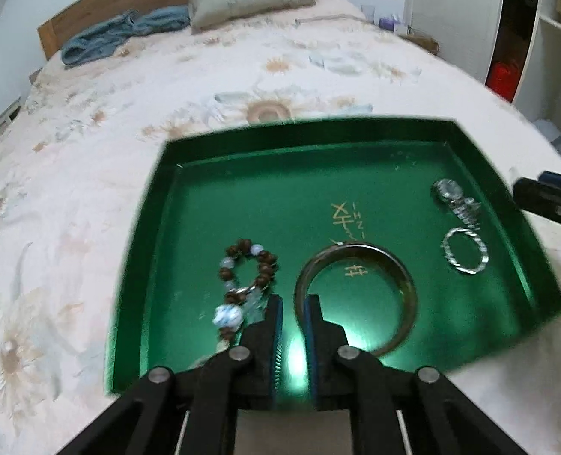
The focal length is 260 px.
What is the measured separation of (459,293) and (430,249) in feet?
0.129

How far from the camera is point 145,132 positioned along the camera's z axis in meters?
0.306

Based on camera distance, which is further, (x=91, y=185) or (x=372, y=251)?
(x=91, y=185)

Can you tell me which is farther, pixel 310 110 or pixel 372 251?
pixel 310 110

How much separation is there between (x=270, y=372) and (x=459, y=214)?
0.195m

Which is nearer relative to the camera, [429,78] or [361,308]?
[361,308]

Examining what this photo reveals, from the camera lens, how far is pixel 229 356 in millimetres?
72

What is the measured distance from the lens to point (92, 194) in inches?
9.47

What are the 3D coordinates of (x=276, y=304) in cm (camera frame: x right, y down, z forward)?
(-0.2, 3.3, 11.1)

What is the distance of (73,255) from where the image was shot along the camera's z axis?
191 mm

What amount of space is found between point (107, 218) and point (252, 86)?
0.906 feet

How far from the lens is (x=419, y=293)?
0.494 ft

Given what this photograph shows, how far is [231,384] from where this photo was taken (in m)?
0.062

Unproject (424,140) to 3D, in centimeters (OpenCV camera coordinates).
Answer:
(15.1, -9.4, 23.7)

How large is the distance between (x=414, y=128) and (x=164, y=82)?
470 millimetres

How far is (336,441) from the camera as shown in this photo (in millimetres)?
103

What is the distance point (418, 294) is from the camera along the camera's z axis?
15.0cm

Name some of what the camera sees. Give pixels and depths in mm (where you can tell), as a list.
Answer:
- green tray (254,166): 236 mm
- silver watch (456,201): 184 mm
- brown bead bracelet (249,274)
- large bangle (358,295)
- silver twisted ring bracelet (466,251)
